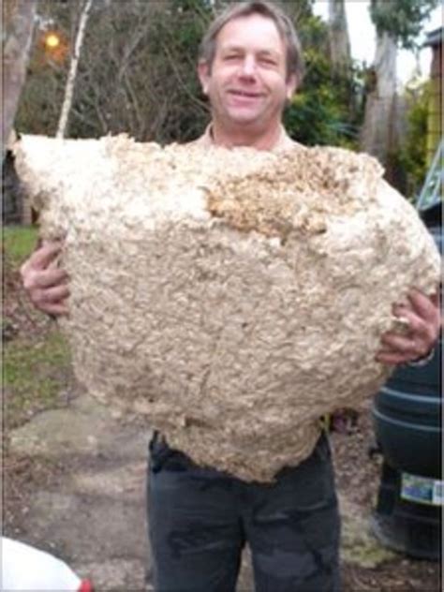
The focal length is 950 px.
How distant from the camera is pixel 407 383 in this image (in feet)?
9.73

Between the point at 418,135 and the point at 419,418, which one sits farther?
the point at 418,135

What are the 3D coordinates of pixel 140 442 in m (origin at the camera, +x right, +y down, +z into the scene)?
(-0.37, 0.68, 4.41)

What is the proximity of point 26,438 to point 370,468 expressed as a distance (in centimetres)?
161

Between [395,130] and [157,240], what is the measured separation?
11813 mm

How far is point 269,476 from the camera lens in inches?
68.6

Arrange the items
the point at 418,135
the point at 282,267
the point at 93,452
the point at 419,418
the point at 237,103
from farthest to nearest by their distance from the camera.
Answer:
1. the point at 418,135
2. the point at 93,452
3. the point at 419,418
4. the point at 237,103
5. the point at 282,267

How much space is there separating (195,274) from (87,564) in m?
1.99

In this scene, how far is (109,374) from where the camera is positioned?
163 centimetres

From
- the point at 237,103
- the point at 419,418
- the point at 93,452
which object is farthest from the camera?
the point at 93,452

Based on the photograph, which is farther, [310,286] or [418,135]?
[418,135]

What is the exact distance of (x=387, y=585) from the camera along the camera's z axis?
2982 mm

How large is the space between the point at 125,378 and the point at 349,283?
427 millimetres

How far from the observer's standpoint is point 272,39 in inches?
68.2

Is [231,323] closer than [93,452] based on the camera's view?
Yes

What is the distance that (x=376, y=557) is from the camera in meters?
3.15

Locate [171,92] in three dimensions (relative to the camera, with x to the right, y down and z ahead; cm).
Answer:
(-55, -222, 1040)

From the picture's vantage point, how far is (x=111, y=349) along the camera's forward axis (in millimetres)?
1581

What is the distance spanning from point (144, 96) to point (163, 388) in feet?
29.6

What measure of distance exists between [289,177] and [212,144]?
0.32 m

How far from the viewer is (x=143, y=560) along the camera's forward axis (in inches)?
126

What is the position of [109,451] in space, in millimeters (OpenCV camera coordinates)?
(-510, 700, 4305)

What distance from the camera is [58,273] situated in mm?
1604
